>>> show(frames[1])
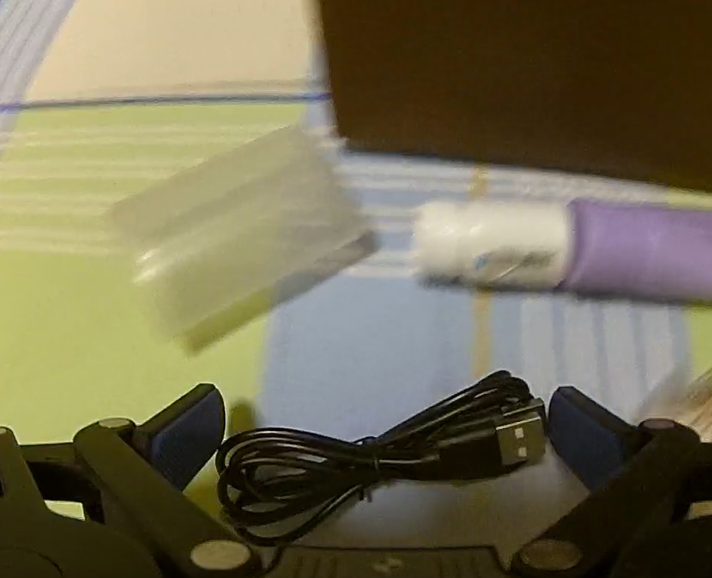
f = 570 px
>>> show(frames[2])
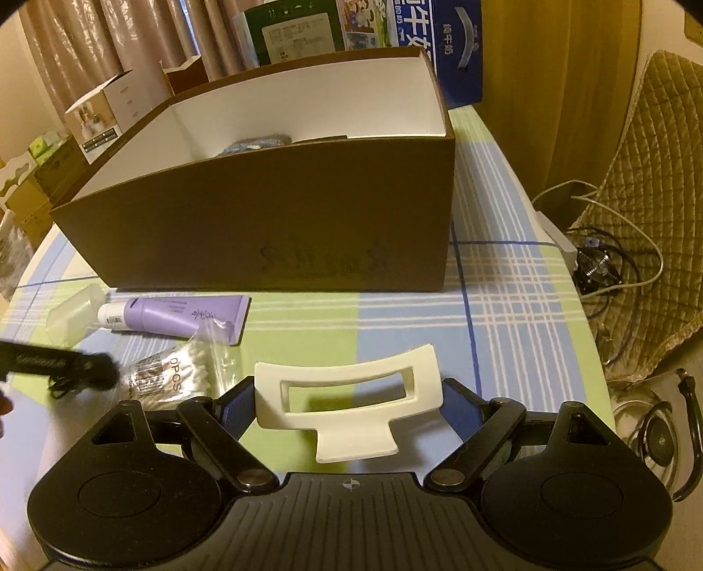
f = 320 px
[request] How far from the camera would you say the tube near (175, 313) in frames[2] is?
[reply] around 23 cm
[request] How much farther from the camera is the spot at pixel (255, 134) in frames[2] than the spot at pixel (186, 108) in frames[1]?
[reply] 16 cm
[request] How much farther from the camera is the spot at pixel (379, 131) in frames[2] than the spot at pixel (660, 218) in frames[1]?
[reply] 20 cm
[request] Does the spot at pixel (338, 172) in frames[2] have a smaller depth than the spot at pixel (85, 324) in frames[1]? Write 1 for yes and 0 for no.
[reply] 1
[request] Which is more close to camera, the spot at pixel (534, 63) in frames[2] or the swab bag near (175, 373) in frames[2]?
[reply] the swab bag near (175, 373) in frames[2]
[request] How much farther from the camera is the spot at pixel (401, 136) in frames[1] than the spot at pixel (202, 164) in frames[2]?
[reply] 4 cm
